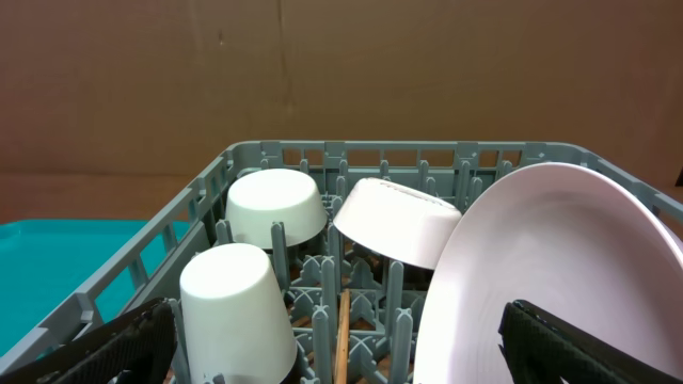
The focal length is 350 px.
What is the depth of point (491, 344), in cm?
21.1
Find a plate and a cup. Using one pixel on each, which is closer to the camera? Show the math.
Plate: pixel (558, 244), depth ≈ 17.7 cm
Cup: pixel (240, 342), depth ≈ 21.2 cm
Depths: 17.7 < 21.2
Closer: plate
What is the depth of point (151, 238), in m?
0.299
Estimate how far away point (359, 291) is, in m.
0.336
